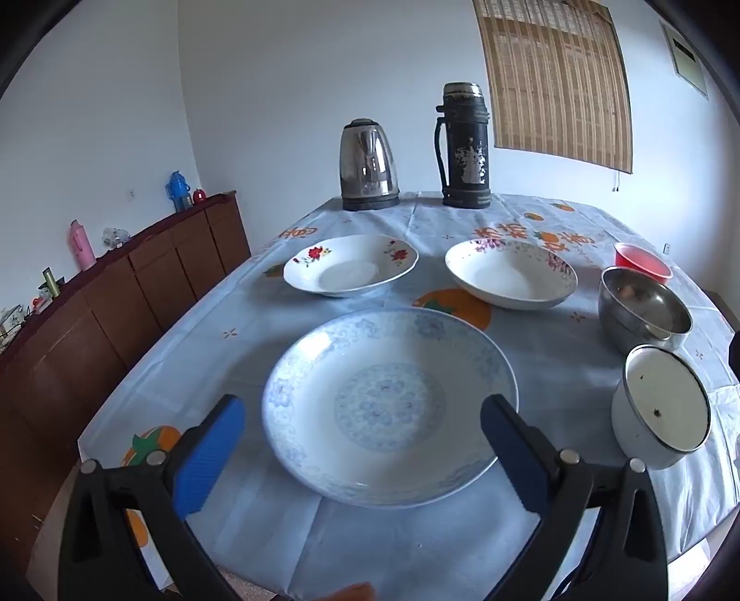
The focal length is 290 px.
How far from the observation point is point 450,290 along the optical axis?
13.01 inches

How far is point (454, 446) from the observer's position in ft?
0.550

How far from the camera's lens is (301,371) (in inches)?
8.85

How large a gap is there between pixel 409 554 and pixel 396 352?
0.546ft

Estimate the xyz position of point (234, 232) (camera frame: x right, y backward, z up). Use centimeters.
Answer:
(-115.7, -230.9, 76.2)

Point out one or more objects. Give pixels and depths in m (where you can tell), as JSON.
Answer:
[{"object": "steel kettle", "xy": [368, 164], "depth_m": 0.647}, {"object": "red-flower plate", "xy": [351, 264], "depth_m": 0.413}, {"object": "black thermos", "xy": [465, 144], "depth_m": 0.552}, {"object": "blue-patterned plate", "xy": [388, 407], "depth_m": 0.203}, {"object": "brown sideboard", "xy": [116, 296]}, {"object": "white enamel bowl", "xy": [662, 407]}]

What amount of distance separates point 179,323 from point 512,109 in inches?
83.80

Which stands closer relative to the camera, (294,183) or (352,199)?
(352,199)

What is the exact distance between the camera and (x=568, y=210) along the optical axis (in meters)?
0.628

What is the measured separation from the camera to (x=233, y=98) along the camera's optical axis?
5.471 feet

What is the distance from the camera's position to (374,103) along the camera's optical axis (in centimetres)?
153.3

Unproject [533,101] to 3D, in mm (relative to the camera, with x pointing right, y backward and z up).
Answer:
(1162, -1221, 1445)

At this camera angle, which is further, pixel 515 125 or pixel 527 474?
pixel 515 125

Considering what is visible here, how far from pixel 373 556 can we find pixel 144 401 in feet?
0.875

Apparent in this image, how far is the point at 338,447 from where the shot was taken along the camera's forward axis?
0.178 metres

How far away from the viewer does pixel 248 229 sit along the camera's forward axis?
2.436 meters

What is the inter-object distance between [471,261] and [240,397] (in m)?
0.331

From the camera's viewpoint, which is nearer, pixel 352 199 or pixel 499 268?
pixel 499 268
